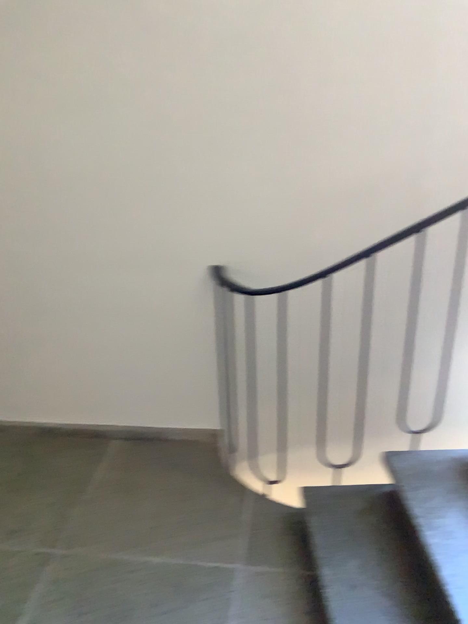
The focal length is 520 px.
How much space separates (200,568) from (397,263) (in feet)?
4.51

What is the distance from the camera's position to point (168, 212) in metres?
2.10

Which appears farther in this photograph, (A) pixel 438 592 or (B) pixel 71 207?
(B) pixel 71 207

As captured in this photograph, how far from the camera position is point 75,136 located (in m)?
2.02

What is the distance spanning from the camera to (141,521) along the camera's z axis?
204 centimetres

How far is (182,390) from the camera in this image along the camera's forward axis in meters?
2.42

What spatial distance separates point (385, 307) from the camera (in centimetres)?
217

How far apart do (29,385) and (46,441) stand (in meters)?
0.29

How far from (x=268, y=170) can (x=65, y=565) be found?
1633mm

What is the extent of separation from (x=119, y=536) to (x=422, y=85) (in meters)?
2.00

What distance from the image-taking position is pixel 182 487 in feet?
7.25

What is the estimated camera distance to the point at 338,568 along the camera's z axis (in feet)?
5.47

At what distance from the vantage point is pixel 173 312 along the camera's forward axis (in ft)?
7.45

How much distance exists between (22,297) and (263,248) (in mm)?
1101

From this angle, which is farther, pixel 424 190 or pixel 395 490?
pixel 424 190

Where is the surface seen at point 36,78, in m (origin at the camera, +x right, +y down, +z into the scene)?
(-0.74, -0.85, 1.95)

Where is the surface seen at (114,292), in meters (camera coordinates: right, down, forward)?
(-0.52, -0.06, 2.26)

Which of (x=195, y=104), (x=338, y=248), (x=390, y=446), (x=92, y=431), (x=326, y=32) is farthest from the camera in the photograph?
(x=92, y=431)

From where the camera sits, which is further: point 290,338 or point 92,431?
point 92,431

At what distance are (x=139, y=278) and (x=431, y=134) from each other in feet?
4.21

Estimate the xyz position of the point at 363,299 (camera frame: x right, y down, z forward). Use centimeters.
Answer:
(54, -2, 217)

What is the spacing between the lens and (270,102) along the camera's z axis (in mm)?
1903

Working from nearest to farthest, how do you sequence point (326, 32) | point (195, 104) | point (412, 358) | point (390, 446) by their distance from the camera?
point (326, 32)
point (195, 104)
point (412, 358)
point (390, 446)
